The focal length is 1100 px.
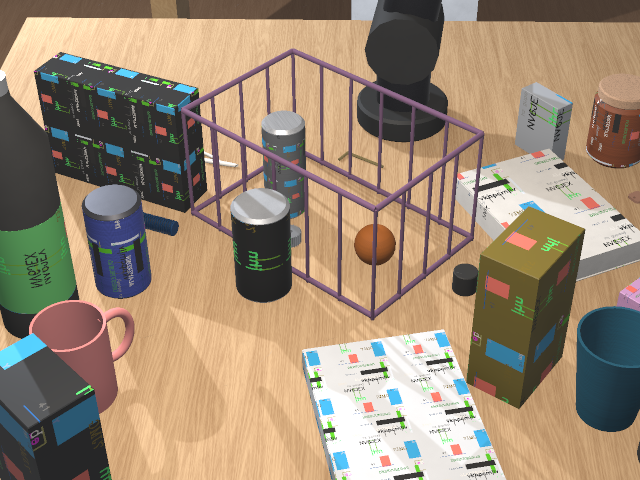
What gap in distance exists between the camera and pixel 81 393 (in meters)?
0.929

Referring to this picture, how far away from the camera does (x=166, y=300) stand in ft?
4.182

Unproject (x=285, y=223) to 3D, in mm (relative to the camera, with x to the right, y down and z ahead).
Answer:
(-38, -18, 1213)

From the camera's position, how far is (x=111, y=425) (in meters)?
1.125

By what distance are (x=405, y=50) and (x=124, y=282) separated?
489mm

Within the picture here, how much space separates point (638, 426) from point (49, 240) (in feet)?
2.099

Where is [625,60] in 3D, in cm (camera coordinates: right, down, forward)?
(47.5, -27.9, 170.5)

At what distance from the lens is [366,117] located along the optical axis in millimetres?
1532

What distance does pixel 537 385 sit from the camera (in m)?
1.160

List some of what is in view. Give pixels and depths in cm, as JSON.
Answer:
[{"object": "cup", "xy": [604, 380], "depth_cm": 106.1}, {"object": "box", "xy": [523, 305], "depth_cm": 105.7}]

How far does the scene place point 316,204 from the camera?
1418mm

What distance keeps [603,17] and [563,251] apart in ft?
8.074

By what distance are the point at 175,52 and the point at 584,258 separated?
0.773 metres

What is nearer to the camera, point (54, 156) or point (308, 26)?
point (54, 156)

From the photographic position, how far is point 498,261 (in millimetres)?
1048

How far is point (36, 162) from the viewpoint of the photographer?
43.20 inches

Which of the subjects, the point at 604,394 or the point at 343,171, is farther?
the point at 343,171

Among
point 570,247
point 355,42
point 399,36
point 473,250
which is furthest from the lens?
point 355,42
